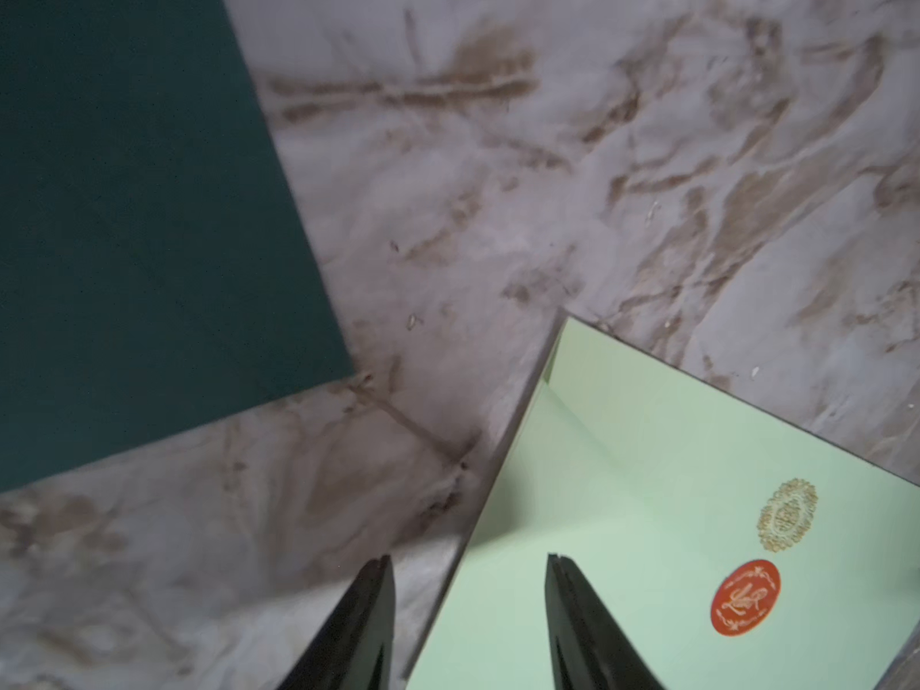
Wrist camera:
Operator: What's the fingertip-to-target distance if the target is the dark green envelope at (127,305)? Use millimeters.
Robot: Around 92 mm.
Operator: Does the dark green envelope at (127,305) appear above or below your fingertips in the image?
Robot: Above.
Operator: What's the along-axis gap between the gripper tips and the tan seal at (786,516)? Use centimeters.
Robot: Around 3.7 cm.
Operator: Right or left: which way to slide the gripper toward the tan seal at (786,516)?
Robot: Right.
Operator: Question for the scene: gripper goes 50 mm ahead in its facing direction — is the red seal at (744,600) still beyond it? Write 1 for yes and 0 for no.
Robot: 0
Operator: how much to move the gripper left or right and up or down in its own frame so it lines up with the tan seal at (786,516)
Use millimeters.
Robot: Right 112 mm, down 22 mm.
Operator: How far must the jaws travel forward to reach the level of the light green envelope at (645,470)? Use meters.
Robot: Around 0.028 m.
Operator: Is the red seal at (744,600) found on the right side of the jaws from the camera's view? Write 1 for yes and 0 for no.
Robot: 1
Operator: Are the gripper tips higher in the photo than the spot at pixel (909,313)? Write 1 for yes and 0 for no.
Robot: 0.
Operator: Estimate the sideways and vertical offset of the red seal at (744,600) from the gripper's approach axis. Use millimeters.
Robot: Right 101 mm, down 52 mm.
